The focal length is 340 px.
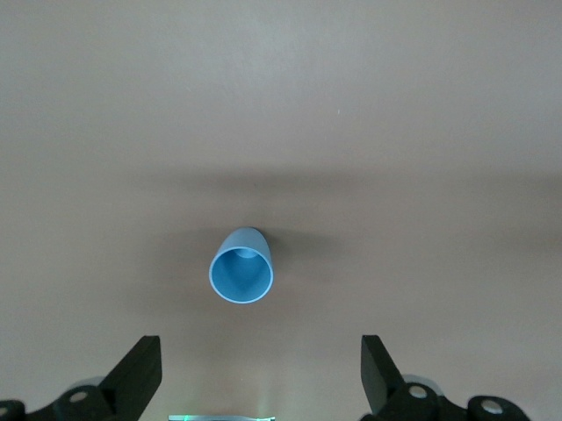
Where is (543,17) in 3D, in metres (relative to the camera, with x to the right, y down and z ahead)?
(0.324, -0.246, 0.422)

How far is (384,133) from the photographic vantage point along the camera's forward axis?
464mm

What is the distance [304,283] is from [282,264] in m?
0.049

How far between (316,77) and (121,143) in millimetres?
272

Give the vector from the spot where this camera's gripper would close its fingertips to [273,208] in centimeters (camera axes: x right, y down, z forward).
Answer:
(-0.5, -7.1, 33.2)

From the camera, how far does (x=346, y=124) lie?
458 mm

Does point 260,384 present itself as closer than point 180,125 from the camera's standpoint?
No

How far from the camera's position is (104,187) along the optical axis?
473mm

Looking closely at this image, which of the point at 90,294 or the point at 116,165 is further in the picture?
the point at 90,294

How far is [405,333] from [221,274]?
337 mm

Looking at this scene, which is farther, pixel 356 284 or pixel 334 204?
pixel 356 284

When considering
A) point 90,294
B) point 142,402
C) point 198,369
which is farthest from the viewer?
point 198,369

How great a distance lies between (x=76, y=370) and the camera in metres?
0.577

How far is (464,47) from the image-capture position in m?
0.430

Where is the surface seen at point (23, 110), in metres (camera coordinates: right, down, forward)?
(-0.335, -0.133, 0.434)

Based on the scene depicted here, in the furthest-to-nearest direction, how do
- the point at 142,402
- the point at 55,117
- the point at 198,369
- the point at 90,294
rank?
the point at 198,369, the point at 90,294, the point at 55,117, the point at 142,402

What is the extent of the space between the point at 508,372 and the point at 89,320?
29.13 inches

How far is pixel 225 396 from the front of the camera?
0.610 meters

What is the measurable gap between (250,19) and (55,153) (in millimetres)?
311

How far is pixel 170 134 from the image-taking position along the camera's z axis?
0.454m

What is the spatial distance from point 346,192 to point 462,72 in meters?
0.217

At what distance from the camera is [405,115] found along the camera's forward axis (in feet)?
1.499

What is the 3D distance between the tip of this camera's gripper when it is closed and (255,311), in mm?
400

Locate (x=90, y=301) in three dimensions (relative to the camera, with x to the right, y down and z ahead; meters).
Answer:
(-0.305, 0.138, 0.533)

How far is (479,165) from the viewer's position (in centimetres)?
48.7

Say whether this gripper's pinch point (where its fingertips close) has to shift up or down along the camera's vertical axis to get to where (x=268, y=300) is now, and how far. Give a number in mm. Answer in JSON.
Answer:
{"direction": "down", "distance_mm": 76}

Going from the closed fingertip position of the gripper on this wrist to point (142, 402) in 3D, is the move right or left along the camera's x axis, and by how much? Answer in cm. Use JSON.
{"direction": "left", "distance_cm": 4.5}
